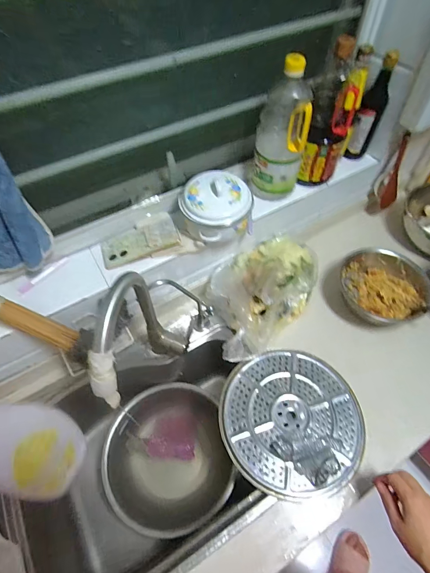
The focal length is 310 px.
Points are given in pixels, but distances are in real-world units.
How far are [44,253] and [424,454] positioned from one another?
1.483 metres

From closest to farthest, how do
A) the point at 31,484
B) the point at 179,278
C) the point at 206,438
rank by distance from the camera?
the point at 31,484 < the point at 206,438 < the point at 179,278

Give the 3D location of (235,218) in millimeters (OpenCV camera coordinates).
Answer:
(45, -150, 696)

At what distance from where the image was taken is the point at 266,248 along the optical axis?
2.700 ft

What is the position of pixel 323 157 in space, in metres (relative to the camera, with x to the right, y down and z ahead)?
(0.266, -0.317, 0.773)

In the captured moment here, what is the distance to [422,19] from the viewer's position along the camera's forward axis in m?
0.673

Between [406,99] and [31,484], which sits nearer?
[31,484]

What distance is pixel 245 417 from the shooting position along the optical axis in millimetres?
646

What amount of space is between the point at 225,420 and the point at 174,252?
368 mm

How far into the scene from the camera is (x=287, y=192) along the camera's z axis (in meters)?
0.794

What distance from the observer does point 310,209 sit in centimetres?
95.1

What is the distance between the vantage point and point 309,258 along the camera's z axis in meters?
0.804

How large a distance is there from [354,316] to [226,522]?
20.97 inches

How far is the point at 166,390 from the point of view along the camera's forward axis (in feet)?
2.769

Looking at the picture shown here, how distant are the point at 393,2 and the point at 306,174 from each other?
39.3 cm

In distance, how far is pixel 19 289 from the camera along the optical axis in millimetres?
633

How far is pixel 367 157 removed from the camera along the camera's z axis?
93.3cm

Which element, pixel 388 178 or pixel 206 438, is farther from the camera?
pixel 388 178

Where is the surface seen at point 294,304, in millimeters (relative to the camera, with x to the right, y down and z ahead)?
(193, 44, 766)

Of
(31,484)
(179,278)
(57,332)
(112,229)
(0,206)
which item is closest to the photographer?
(31,484)

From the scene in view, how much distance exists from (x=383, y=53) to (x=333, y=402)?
0.827 metres

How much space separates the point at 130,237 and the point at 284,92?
1.439ft

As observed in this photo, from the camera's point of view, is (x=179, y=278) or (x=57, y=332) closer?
(x=57, y=332)
